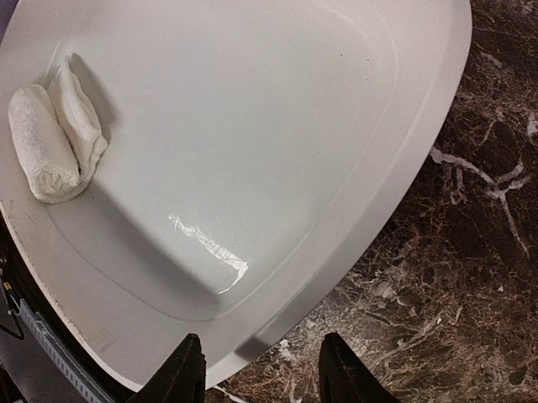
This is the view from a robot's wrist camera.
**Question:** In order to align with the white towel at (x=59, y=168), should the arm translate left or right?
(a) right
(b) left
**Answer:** b

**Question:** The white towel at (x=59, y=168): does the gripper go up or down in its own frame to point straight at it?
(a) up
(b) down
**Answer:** a

